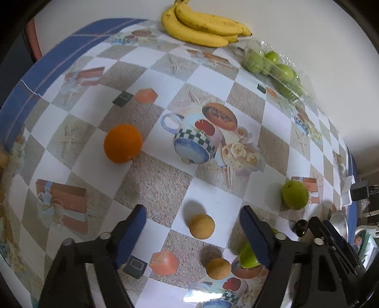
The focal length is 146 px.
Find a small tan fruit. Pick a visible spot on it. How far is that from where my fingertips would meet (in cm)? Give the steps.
Where the fingertips would meet: pixel (191, 204), depth: about 13.1 cm
Small tan fruit: pixel (201, 226), depth: about 12.5 cm
Forward = object depth - fingertip depth = 12.5 - 13.1 = -0.6 cm
Right of the fingertips: about 0.9 cm
Down from the fingertips: about 2.0 cm
Total distance = sqrt(forward^2 + right^2 + down^2) = sqrt((-0.6)^2 + 0.9^2 + 2.0^2) = 2.3 cm
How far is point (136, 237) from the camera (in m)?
0.085
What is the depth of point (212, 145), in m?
0.172
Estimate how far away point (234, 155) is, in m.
0.175
